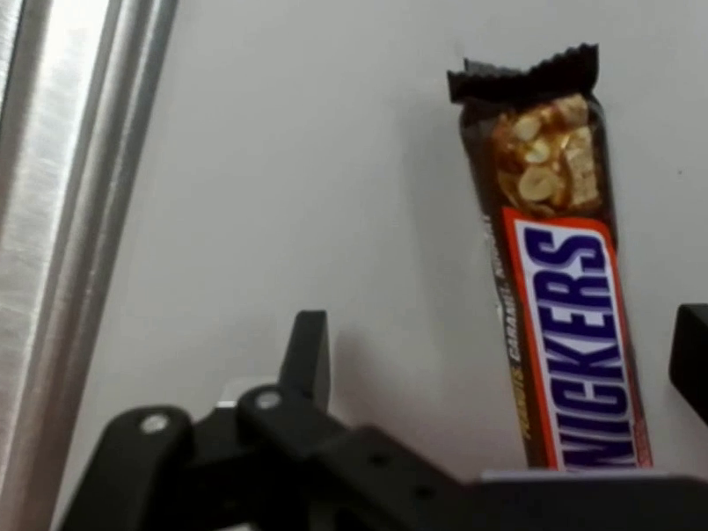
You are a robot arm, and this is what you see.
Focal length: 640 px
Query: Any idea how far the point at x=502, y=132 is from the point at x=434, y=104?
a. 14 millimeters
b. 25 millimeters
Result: b. 25 millimeters
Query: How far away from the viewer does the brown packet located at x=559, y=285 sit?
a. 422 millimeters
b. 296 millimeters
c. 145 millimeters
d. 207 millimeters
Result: c. 145 millimeters
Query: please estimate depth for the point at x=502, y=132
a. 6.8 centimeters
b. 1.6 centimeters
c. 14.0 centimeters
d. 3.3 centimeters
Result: c. 14.0 centimeters
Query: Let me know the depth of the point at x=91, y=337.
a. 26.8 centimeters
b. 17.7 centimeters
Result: b. 17.7 centimeters
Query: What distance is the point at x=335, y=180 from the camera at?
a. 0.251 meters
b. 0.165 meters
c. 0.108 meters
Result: b. 0.165 meters
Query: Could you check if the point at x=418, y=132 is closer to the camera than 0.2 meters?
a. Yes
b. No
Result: a. Yes
